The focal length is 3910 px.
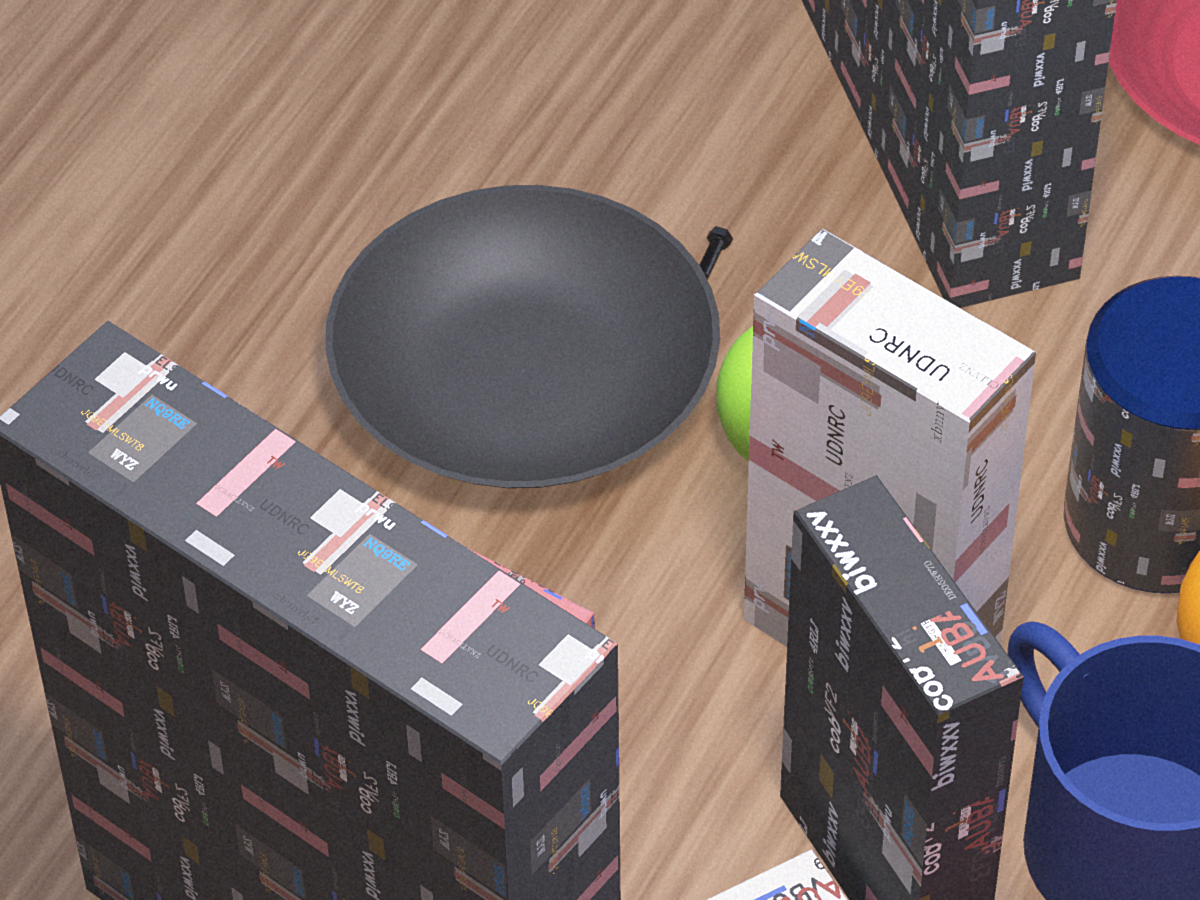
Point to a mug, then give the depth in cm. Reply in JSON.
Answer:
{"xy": [1116, 759], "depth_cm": 146.2}

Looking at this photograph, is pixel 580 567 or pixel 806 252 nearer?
pixel 806 252

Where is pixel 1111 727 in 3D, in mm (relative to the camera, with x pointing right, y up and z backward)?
(189, -103, -1447)

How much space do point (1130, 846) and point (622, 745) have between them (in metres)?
0.208

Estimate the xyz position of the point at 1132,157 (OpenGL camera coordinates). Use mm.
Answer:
(226, 124, -1656)

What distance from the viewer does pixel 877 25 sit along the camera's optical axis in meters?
1.605

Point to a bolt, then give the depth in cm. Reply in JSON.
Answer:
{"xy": [714, 248], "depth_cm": 161.7}

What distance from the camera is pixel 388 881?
4.101 feet

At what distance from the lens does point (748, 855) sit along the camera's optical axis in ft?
4.730

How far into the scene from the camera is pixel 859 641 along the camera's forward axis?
1309 mm

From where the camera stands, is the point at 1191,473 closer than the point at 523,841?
No

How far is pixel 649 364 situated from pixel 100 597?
382 millimetres

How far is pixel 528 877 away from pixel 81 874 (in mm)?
291

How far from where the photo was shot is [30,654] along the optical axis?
150.2 centimetres

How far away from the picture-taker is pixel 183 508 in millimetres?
1200

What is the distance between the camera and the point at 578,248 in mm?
1609

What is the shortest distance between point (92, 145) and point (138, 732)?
43.0 cm

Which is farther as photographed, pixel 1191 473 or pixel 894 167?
pixel 894 167

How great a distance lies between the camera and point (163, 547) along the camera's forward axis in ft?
3.921
